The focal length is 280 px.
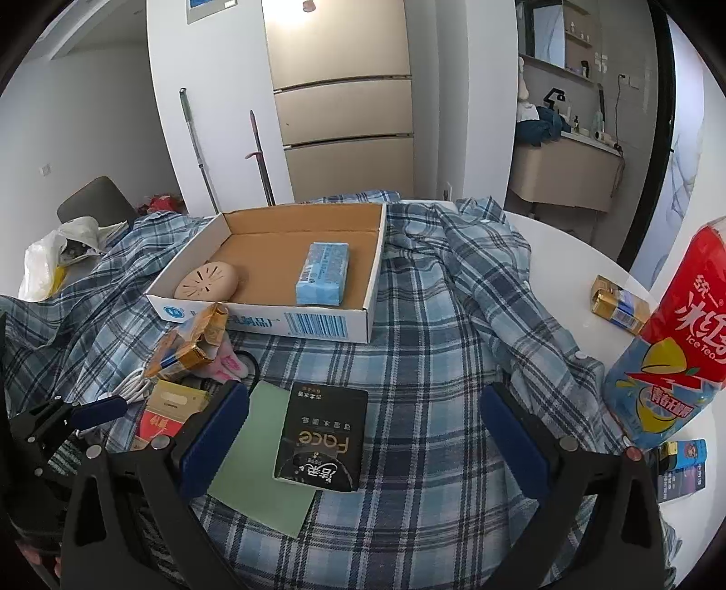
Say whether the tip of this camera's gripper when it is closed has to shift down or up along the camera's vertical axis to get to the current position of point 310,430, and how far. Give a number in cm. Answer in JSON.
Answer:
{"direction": "down", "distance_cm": 3.7}

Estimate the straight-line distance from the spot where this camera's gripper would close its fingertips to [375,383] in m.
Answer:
0.076

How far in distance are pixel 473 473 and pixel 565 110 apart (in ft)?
6.452

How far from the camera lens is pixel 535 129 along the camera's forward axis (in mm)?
894

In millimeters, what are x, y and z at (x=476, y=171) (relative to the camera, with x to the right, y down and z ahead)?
(532, -612, 1116)

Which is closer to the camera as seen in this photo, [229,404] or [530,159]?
[229,404]

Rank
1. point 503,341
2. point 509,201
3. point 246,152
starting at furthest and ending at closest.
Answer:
point 509,201, point 246,152, point 503,341

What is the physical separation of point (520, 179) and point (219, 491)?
5.115 ft

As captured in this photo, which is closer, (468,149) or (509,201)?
(468,149)

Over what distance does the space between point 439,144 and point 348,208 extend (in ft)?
4.657

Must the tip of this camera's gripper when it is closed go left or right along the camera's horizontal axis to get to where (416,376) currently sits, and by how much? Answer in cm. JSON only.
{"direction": "right", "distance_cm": 4.0}

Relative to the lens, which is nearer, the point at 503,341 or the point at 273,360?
the point at 503,341

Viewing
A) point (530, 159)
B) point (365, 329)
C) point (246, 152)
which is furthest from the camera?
point (246, 152)

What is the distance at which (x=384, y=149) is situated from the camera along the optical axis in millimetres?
987

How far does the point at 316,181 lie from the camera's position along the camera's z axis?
3.551ft

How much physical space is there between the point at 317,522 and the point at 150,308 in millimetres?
315

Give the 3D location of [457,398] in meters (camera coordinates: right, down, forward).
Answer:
(0.068, 0.068, 0.184)

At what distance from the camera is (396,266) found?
30.1 cm

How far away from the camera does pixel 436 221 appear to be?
1.040ft

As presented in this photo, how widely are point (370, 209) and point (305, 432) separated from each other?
0.270m

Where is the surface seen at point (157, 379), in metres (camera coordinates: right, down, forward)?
(-0.174, 0.065, 0.184)

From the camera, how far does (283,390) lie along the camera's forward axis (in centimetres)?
18.9

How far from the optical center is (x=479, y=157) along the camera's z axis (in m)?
1.063

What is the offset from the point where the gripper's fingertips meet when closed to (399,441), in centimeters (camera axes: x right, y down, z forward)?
(2.3, 5.5, 3.7)

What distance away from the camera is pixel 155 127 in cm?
209.9

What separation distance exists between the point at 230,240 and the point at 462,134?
3.833ft

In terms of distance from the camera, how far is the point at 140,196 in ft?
7.391
